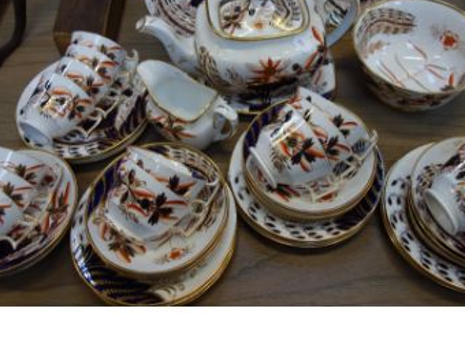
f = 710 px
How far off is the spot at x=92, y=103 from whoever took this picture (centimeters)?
78.4 centimeters.
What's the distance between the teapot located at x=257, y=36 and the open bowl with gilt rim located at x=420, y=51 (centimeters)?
24.4 centimeters.
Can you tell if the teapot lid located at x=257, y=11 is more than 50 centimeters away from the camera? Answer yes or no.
Yes.
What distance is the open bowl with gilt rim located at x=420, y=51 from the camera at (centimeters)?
86.9 centimeters.
